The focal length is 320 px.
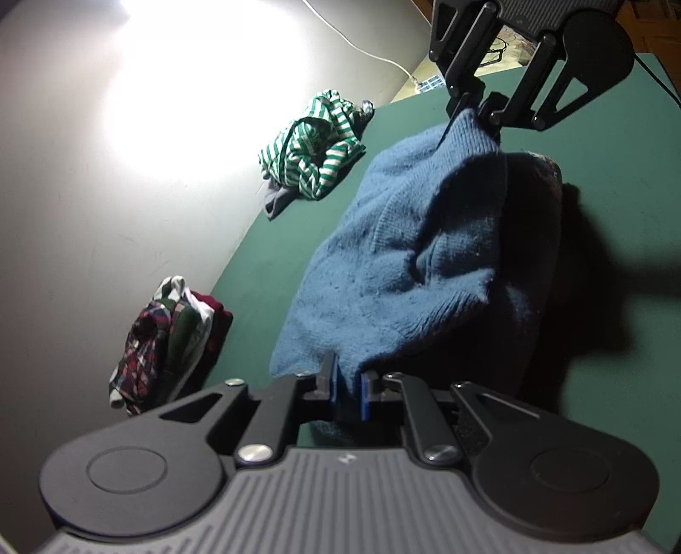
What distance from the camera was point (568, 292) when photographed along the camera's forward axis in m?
0.188

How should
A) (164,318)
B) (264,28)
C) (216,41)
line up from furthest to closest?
(264,28) > (216,41) > (164,318)

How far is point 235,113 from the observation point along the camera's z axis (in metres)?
0.650

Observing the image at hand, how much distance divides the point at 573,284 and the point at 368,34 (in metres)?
1.113

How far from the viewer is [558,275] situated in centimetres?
19.9

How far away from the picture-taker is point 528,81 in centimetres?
12.5

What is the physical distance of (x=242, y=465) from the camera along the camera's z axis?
0.184 feet

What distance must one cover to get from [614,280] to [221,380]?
48.1 centimetres

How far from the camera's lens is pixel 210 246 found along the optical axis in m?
0.662

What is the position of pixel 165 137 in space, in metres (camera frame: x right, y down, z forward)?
(-0.409, -0.323, 0.558)

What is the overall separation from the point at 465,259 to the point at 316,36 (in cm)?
95.9

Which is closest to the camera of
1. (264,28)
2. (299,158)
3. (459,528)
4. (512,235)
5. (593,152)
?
(459,528)

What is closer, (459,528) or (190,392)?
(459,528)

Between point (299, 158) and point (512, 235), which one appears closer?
point (512, 235)

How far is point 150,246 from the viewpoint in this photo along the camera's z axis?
574 millimetres

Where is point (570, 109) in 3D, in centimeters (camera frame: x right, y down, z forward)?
(11.5, -9.2, 11.7)

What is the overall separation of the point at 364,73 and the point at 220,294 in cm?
81.6

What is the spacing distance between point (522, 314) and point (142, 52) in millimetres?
865

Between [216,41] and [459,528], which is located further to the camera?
[216,41]

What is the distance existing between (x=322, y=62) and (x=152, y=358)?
0.882 metres

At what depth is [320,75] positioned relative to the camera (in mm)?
777

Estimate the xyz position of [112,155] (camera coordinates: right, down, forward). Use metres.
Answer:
(-0.503, -0.272, 0.488)

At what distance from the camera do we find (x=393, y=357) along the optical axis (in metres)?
0.139
